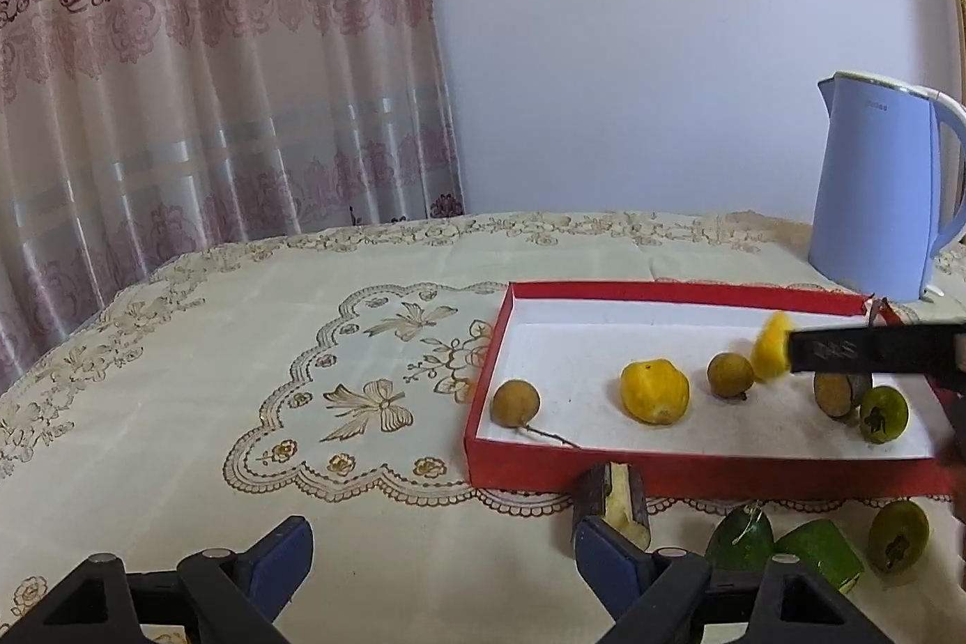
1. If the small round brown longan-like fruit at [517, 403] were knocked directly away from the blue electric kettle at [877, 239], would it slide toward the right or left edge of the picture?
left
2. Starting at the camera, which would the arm touch after the longer straight move, the blue electric kettle at [877, 239] or the green round fruit at [885, 415]?
the blue electric kettle
3. Which of the green round fruit at [885, 415] or the blue electric kettle at [877, 239] has the larger y coordinate if y increases downward in the image?
the green round fruit
4. Starting at the small round brown longan-like fruit at [517, 403] in the picture, which horizontal direction leads toward the green round fruit at [885, 415], right or left?
right
5. If the lens is focused on the blue electric kettle at [877, 239], should I tell the photographer to turn the focus farther or nearer to sharpen the green round fruit at [885, 415]?
nearer
